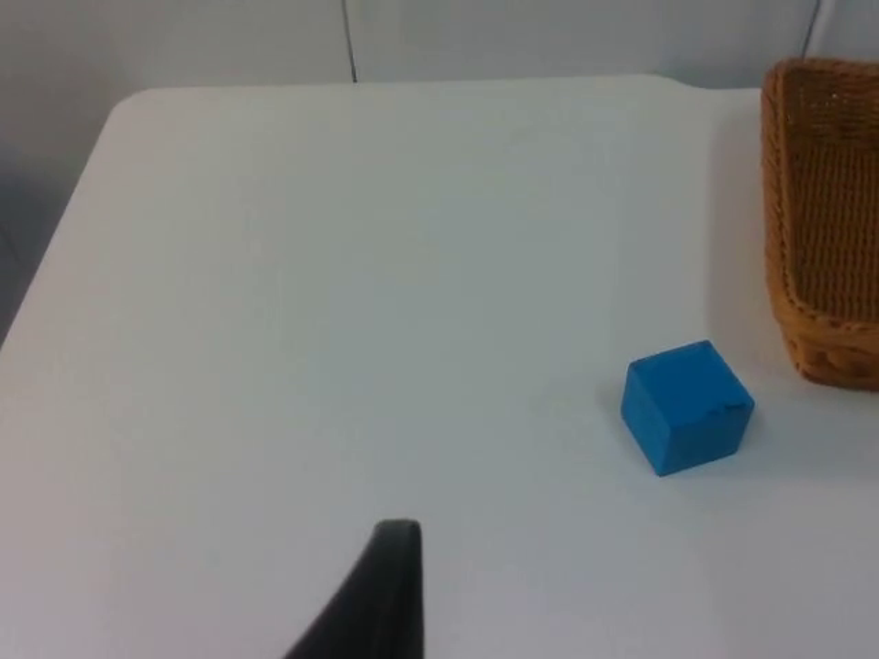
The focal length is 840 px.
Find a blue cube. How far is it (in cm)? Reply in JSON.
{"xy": [688, 408], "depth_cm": 44.9}
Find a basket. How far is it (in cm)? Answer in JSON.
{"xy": [819, 102], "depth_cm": 64.7}
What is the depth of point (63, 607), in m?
0.44
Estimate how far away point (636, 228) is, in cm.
61.9
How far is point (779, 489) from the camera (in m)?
0.47
